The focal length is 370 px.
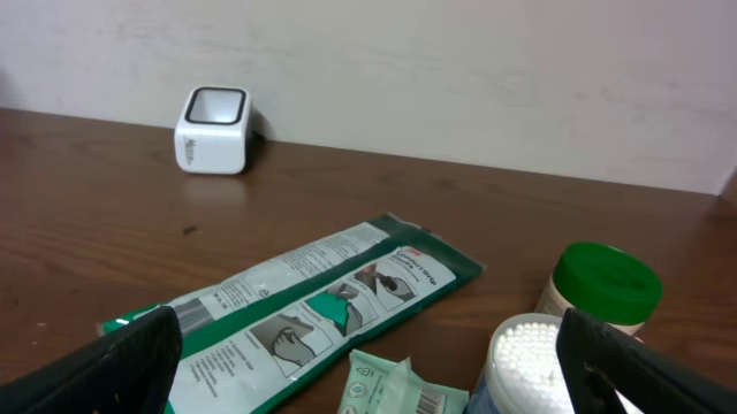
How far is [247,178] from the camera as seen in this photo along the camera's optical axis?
49.9cm

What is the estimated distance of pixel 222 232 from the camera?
0.396 meters

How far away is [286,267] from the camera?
0.338 meters

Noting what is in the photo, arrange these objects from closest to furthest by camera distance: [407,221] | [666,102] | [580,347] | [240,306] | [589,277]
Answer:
[580,347]
[589,277]
[240,306]
[407,221]
[666,102]

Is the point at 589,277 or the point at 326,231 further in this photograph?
the point at 326,231

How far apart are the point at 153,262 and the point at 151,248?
0.076ft

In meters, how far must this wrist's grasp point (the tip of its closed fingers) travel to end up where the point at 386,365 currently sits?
0.191

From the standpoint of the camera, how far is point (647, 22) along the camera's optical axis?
49.2cm

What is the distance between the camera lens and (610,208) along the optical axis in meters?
0.532

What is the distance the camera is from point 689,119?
549mm

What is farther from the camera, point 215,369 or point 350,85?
point 350,85

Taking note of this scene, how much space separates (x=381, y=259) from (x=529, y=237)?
0.674 ft

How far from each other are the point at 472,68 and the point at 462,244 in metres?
0.275

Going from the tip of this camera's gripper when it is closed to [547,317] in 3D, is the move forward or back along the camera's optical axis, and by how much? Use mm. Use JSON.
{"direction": "forward", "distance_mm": 133}

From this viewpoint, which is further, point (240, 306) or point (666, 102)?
point (666, 102)

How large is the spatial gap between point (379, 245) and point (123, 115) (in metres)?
0.529

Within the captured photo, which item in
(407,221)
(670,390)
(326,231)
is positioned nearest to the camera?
(670,390)

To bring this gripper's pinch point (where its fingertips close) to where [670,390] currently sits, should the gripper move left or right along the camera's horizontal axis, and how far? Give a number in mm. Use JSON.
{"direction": "right", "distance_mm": 51}

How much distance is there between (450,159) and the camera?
24.16 inches

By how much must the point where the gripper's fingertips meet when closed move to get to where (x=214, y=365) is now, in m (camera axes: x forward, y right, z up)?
(0.147, -0.097, -0.069)

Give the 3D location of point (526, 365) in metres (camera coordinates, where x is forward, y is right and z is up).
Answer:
(0.199, 0.087, -0.086)

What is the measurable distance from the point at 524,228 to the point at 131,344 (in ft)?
1.501

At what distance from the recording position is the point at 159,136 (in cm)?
59.1

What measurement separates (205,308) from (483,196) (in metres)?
0.387

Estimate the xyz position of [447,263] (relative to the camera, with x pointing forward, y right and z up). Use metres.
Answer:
(0.363, 0.080, -0.057)

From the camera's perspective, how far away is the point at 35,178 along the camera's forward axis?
0.450 m

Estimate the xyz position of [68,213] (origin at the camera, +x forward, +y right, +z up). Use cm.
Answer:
(39.8, -31.9, -0.9)
